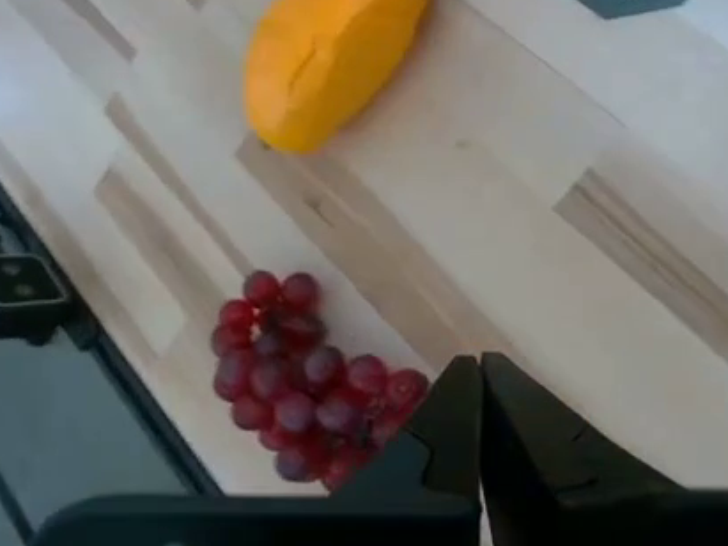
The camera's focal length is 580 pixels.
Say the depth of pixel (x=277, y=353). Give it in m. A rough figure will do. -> 0.26 m
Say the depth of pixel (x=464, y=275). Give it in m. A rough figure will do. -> 0.25 m
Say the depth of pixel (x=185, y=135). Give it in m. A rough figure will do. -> 0.34 m
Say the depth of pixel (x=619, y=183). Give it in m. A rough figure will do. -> 0.22 m
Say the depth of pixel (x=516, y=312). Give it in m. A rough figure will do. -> 0.24 m
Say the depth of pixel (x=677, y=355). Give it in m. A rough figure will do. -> 0.21 m
